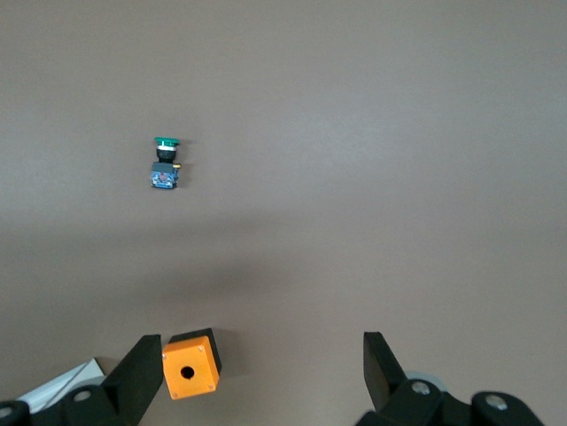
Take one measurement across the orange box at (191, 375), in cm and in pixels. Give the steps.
Real size ≈ 8.9 cm
Edge pixels: (183, 339), (196, 395)
Size in pixels = sqrt((196 - 183)^2 + (395 - 339)^2) = 57 px
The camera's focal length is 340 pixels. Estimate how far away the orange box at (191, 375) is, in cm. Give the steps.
Distance = focal length * real size / size in pixels = 340 * 8.9 / 57 = 53.1 cm
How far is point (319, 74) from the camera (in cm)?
53.6
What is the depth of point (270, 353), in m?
0.597
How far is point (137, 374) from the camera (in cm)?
12.4
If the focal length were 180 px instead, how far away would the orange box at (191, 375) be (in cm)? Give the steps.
Distance = focal length * real size / size in pixels = 180 * 8.9 / 57 = 28.1 cm
